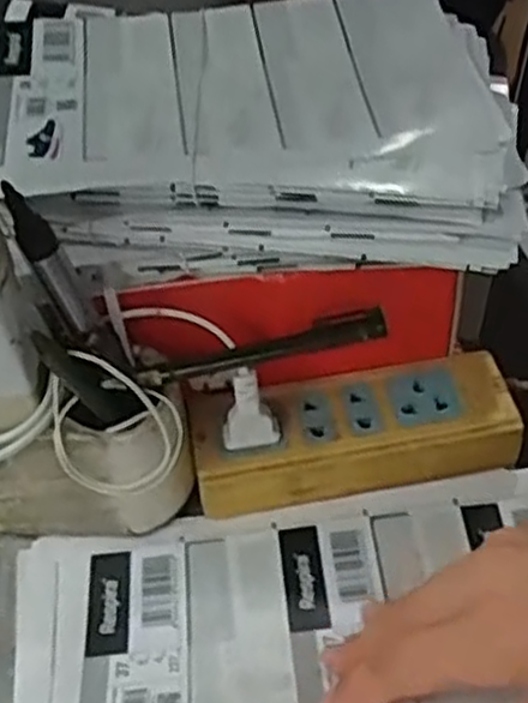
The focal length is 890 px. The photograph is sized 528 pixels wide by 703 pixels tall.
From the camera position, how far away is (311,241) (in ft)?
1.240

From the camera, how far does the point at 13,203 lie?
0.349 metres

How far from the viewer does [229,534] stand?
16.18 inches

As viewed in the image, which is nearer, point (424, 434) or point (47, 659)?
point (47, 659)

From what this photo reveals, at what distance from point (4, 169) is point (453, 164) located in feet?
0.635

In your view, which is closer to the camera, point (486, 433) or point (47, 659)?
point (47, 659)

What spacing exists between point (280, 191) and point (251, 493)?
13.5 centimetres

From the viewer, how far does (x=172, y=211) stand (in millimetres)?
393

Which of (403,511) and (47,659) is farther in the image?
(403,511)

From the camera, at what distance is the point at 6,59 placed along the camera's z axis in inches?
17.82

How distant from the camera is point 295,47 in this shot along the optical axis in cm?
45.5

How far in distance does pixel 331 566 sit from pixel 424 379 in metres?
0.104

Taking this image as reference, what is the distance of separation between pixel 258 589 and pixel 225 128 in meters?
0.207

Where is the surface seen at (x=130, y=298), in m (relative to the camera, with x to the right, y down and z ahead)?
(-0.059, -0.023, 0.400)

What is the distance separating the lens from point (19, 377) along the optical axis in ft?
1.174

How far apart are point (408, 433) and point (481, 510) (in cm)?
5.1

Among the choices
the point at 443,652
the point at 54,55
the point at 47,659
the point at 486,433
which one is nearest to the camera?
the point at 443,652

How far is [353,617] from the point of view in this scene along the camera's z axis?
1.219 ft

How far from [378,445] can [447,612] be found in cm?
12.9

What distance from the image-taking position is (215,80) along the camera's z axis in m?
0.441

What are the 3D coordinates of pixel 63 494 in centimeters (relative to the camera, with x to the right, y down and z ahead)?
(-8.8, 6.3, 39.2)

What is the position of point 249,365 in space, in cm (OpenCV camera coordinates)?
(-0.6, 0.6, 38.7)

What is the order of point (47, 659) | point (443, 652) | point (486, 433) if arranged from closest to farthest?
point (443, 652) → point (47, 659) → point (486, 433)
